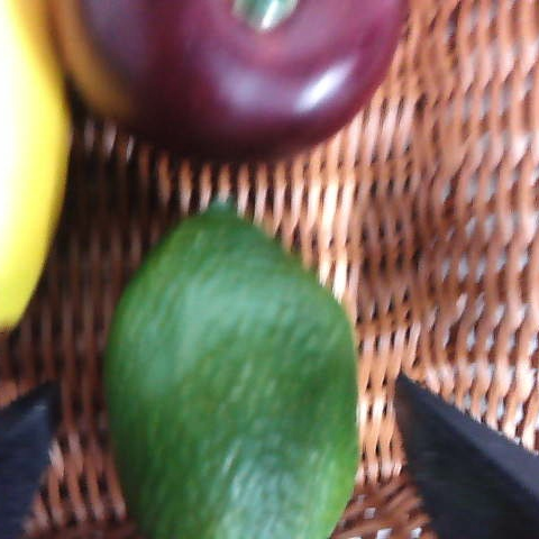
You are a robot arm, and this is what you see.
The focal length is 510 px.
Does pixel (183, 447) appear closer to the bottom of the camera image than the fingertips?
yes
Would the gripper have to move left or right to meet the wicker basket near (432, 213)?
right
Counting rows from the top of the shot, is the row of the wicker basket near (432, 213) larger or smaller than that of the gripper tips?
smaller
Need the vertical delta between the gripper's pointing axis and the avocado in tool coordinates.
2.0cm up
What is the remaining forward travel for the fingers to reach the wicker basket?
3.7cm
